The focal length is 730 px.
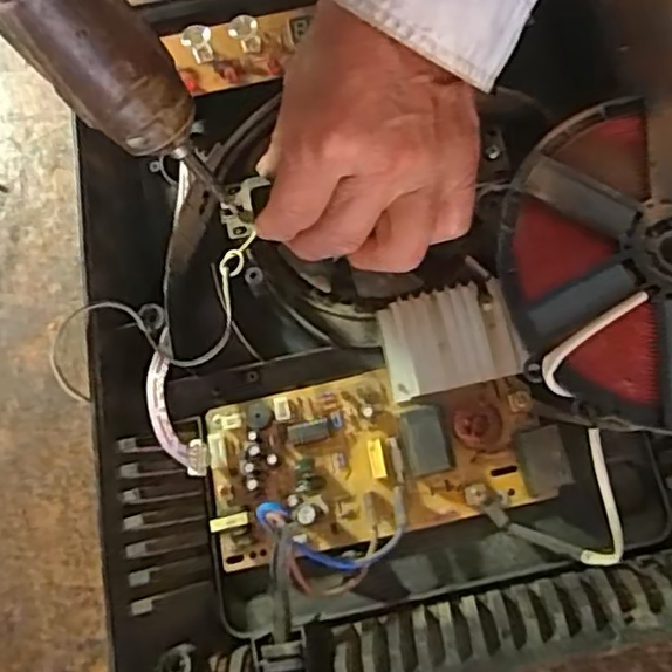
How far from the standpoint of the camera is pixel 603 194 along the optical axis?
0.312 metres

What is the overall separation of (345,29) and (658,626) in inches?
10.28

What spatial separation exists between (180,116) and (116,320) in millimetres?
104

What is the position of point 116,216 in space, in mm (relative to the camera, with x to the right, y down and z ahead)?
(-107, -63, 368)

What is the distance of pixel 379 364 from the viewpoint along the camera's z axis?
35.8 cm

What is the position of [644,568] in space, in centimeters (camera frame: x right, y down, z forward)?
(12.8, 9.2, 30.7)

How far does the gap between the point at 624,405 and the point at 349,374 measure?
0.424 feet

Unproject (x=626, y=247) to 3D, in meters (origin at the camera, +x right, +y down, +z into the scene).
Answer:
(0.127, -0.040, 0.305)

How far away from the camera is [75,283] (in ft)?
1.322

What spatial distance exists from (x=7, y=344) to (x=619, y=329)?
12.06 inches

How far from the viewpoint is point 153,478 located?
340 millimetres

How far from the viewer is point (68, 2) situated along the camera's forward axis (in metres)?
0.238

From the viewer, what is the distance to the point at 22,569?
37.6cm

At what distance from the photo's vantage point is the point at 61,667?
36.5cm

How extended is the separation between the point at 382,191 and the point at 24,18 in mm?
140

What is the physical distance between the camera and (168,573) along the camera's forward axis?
1.104ft

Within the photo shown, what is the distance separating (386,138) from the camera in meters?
0.275
